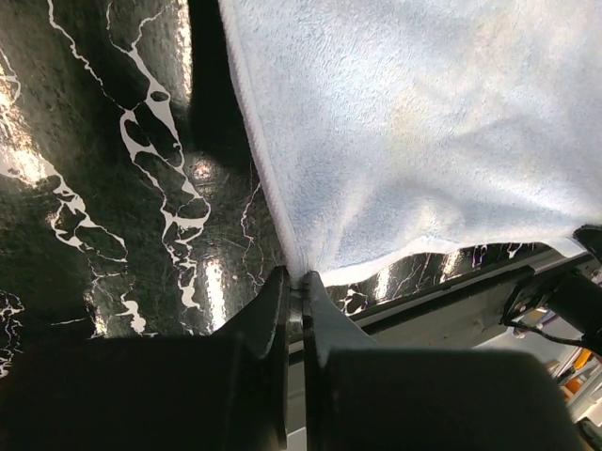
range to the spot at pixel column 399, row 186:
235 mm
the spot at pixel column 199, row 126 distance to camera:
176 mm
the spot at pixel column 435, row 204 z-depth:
249 mm
